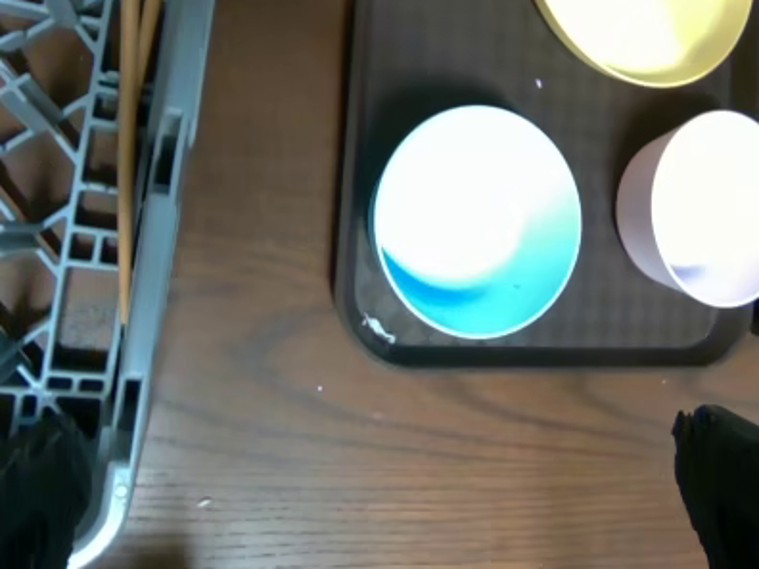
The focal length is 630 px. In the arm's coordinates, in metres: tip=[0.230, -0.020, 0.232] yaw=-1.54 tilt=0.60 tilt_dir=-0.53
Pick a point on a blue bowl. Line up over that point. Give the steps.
Blue bowl: pixel (476, 202)
Spot straight below the gripper: (209, 307)
Offset right in the image ~ 0.150 m
Offset up in the image ~ 0.058 m
Image right, in the arm's axes = (cos(yaw), sin(yaw)) = (cos(-1.54), sin(-1.54)) = (0.031, -1.000)
Image up, in the arm's axes = (-sin(yaw), cos(yaw)) = (1.000, 0.031)
Move = offset right * image right + offset up * image up = 0.150 * (0.031, -1.000) + 0.058 * (1.000, 0.031) = (0.063, -0.148) m
Target = tip + move = (0.230, -0.020) + (0.063, -0.148) = (0.293, -0.168) m
Distance to move = sqrt(0.063**2 + (-0.148)**2) = 0.161 m
Lined up before the move (within 0.02 m)? 0.161 >= 0.02, so no
